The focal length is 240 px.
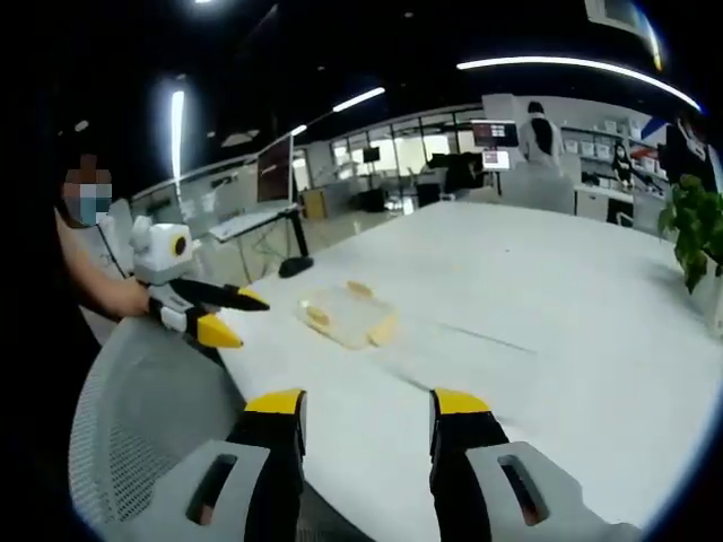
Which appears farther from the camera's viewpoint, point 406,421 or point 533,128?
point 533,128

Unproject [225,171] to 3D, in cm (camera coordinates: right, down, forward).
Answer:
(-305.2, -233.6, 418.8)

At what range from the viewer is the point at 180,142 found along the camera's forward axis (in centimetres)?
293.2

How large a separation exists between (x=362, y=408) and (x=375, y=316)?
167mm

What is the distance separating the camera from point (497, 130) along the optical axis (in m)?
2.38

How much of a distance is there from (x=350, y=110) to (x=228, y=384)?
236.91 inches

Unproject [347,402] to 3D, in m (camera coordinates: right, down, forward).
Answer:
(-0.020, 0.137, 0.238)

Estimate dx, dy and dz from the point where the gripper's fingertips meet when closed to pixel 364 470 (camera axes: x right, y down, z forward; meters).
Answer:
(-0.012, 0.116, 0.034)

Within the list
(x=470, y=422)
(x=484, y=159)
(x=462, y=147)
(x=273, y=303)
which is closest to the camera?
(x=470, y=422)

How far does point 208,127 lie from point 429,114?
4.65m

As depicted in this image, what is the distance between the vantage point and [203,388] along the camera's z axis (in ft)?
0.82

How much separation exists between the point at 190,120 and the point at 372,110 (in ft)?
12.96

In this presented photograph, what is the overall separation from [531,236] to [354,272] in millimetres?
530

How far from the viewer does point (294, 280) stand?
56.4cm

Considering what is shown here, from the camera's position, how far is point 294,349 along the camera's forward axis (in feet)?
1.09

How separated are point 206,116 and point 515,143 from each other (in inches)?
188.76

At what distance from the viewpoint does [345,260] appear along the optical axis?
2.053 feet

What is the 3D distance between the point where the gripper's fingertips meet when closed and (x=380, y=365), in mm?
163

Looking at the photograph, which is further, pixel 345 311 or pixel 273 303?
pixel 273 303

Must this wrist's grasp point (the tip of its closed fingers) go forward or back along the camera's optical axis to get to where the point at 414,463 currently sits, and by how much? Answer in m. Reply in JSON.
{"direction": "forward", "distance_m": 0.033}

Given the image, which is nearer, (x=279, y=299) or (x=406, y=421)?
(x=406, y=421)

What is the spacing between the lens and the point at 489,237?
61.3cm

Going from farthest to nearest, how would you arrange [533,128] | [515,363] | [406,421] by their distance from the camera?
[533,128]
[515,363]
[406,421]

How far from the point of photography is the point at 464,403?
0.267 ft

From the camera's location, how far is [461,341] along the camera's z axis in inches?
11.40

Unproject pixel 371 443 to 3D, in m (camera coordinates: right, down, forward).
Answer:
(0.005, 0.157, 0.188)

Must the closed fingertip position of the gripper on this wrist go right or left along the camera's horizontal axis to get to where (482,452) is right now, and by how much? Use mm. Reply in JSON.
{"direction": "right", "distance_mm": 23}
